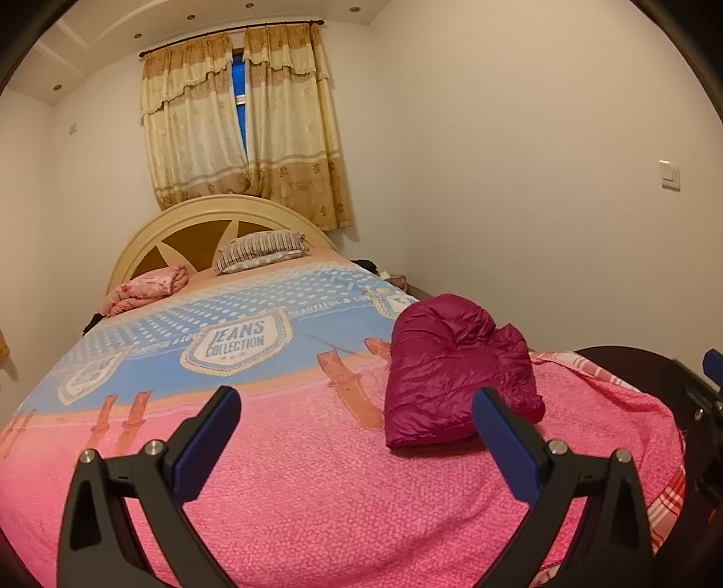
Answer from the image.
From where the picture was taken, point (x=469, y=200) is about 1.47 metres away.
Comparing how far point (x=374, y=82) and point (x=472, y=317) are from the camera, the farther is point (x=374, y=82).
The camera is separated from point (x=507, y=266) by 1.35 metres.
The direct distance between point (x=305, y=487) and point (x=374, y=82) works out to 2.67 metres.
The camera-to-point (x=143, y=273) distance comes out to 1.50 metres.
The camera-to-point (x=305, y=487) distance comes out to 0.29 metres.
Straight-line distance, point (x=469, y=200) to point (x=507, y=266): 0.45 metres.
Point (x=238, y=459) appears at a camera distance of 0.34 metres.
